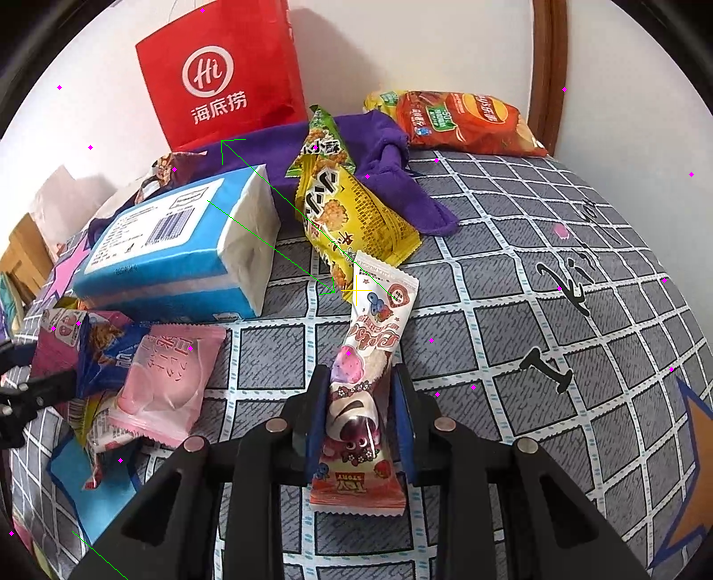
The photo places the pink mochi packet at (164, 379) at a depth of 105 mm.
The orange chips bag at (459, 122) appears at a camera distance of 260 mm.
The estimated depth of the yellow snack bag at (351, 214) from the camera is 144 mm.
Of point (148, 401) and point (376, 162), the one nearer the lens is point (148, 401).
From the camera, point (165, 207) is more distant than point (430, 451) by 68 mm.
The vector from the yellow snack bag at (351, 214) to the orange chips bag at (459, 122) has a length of 236 mm.
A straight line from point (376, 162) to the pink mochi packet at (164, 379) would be 236 mm long.
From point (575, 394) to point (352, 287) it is 132 mm.
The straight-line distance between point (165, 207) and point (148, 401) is 122 mm.
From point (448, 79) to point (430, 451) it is 563 mm.
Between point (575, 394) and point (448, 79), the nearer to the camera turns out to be point (575, 394).
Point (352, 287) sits 145 mm from the camera.
